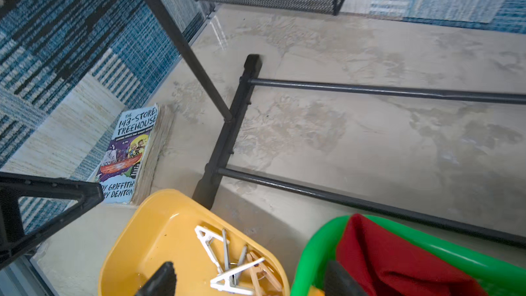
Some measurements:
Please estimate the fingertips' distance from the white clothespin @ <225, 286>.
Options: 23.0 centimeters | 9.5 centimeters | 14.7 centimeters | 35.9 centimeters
23.0 centimeters
